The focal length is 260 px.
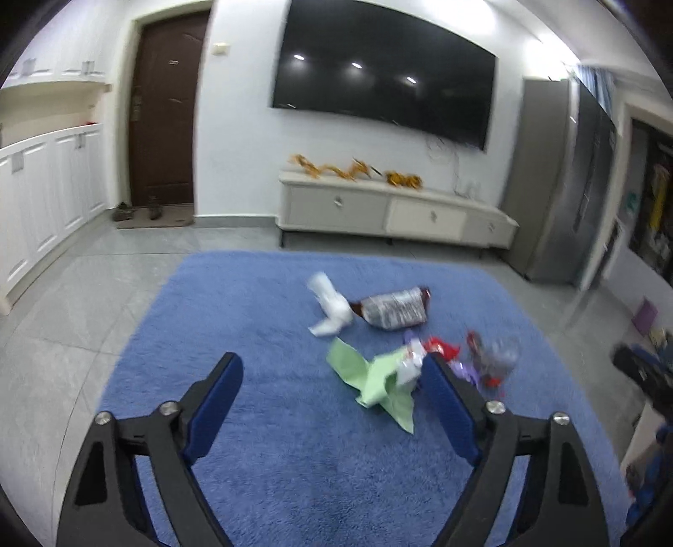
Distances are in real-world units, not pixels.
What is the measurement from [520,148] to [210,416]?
2.467 meters

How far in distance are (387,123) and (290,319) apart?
1.626m

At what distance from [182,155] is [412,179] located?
74.79 inches

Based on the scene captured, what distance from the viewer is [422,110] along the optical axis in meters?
1.351

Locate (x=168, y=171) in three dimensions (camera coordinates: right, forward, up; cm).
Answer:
(-147.4, 181.5, 101.0)

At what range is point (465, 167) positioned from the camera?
1.666 m

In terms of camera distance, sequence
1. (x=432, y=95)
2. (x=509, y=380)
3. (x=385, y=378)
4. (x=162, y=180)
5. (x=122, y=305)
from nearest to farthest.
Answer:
1. (x=385, y=378)
2. (x=509, y=380)
3. (x=122, y=305)
4. (x=432, y=95)
5. (x=162, y=180)

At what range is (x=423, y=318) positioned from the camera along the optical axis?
296 mm

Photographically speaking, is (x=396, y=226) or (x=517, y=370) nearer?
(x=517, y=370)

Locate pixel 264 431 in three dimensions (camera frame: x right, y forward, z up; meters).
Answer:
(-0.055, 0.177, -0.119)

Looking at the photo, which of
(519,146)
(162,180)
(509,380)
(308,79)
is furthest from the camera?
(162,180)

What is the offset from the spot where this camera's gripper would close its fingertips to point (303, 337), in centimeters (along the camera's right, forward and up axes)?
(-3.1, 14.3, -2.3)

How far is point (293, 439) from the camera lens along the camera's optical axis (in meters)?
0.176

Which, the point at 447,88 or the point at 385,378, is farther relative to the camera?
the point at 447,88

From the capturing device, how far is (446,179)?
1.704m

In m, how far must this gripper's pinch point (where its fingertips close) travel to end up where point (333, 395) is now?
0.108

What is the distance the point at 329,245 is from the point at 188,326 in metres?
1.369

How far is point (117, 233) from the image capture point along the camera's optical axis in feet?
4.783

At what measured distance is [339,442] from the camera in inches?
6.98

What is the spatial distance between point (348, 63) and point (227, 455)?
1.751 m

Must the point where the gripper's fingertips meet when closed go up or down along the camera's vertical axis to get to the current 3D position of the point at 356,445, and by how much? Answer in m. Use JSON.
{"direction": "down", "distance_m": 0.094}

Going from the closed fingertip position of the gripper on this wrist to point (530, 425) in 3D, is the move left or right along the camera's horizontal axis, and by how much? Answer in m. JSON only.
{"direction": "right", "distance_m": 0.065}

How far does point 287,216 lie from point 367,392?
4.347 ft

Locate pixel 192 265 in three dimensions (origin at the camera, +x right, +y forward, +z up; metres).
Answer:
(-0.222, 0.363, 0.028)

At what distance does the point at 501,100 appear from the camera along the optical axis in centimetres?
136.1

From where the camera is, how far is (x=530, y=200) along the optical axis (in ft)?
5.002

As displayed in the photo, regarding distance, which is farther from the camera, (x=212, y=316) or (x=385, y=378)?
(x=212, y=316)
